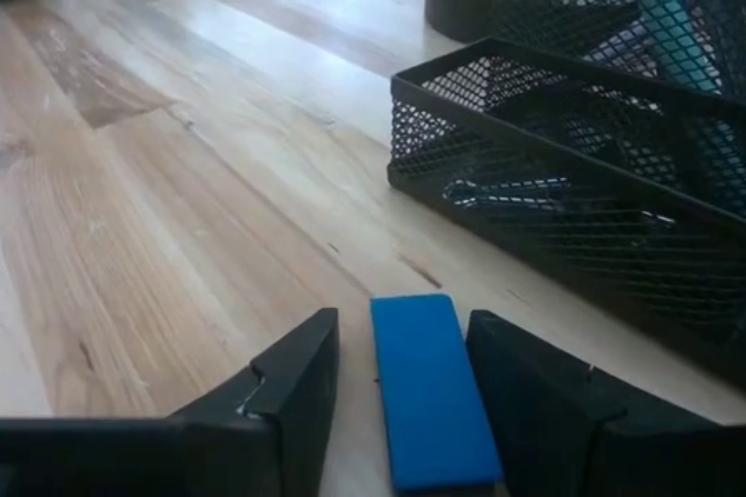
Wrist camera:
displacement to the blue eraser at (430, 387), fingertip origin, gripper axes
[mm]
4 mm right, 3 mm down, 19 mm back.
